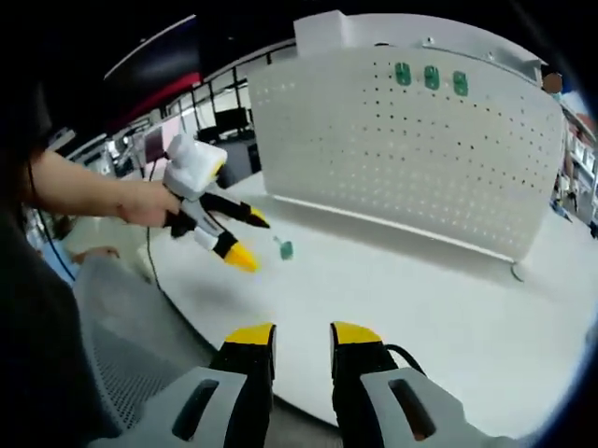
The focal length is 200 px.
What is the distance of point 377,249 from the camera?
35.4cm

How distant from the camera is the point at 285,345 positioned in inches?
8.86

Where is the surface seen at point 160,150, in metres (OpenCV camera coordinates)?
(-0.654, -0.372, 0.682)

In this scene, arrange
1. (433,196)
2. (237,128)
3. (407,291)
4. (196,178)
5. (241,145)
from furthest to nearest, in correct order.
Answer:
(237,128) > (241,145) > (433,196) > (407,291) > (196,178)

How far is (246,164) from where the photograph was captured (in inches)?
87.84

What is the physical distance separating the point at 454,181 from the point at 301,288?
0.334m

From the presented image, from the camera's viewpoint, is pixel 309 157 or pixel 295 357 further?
pixel 309 157

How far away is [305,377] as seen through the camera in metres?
0.187

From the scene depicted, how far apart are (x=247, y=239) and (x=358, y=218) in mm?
255

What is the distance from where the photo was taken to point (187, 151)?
7.57 inches

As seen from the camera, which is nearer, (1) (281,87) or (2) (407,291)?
(2) (407,291)

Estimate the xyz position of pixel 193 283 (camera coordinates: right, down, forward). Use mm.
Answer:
(-207, 99, 329)

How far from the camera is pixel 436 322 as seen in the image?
0.212 m

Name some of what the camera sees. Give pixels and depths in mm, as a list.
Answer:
- hook [286,249]: 367 mm
- pegboard [420,159]: 295 mm

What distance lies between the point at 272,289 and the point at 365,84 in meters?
0.395

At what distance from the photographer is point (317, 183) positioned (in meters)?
0.463

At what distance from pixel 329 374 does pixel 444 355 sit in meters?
0.153

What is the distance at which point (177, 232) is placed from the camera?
46.3cm
